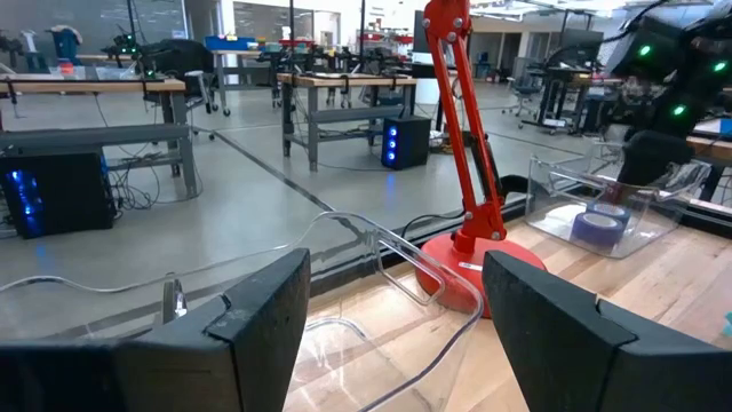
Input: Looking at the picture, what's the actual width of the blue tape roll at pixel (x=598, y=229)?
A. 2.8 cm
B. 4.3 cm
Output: B
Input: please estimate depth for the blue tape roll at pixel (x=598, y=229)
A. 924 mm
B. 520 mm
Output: B
